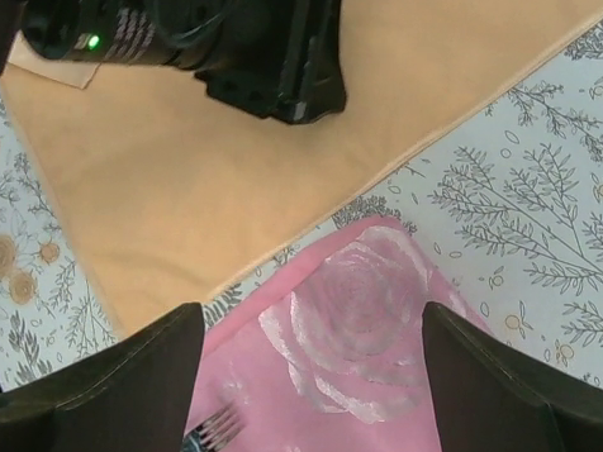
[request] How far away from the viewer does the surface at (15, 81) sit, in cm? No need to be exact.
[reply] Approximately 48 centimetres.
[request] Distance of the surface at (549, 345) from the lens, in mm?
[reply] Approximately 287 millimetres.
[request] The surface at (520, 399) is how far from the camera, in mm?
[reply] Approximately 77 millimetres.
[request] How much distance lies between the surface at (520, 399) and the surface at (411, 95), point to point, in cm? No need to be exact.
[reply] Approximately 30 centimetres.
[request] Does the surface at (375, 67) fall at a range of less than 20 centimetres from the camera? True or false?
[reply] False.
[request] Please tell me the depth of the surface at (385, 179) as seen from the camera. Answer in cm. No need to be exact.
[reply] Approximately 34 centimetres.
